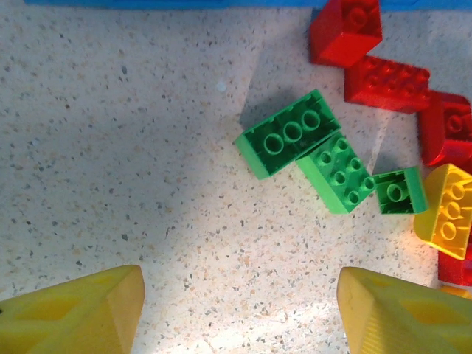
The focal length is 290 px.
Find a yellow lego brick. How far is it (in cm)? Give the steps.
Location: (443, 226)
Opposite edges: (437, 248), (455, 166)
Apparent size = sqrt((455 - 437)**2 + (248 - 166)**2) = 84 px
True size ~ 6.4 cm
Distance from the camera = focal length * true size / apparent size = 290 * 6.4 / 84 = 22.1 cm
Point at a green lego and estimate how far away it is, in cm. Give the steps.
Location: (274, 143)
Opposite edges: (247, 160), (328, 107)
Apparent size = sqrt((328 - 247)**2 + (160 - 107)**2) = 97 px
True size ~ 6.7 cm
Distance from the camera = focal length * true size / apparent size = 290 * 6.7 / 97 = 20.0 cm
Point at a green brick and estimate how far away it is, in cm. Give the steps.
Location: (400, 191)
Opposite edges: (378, 198), (423, 188)
Apparent size = sqrt((423 - 378)**2 + (198 - 188)**2) = 46 px
True size ~ 3.1 cm
Distance from the camera = focal length * true size / apparent size = 290 * 3.1 / 46 = 19.5 cm
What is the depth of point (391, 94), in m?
0.212
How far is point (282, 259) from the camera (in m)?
0.193
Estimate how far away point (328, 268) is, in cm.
20.1
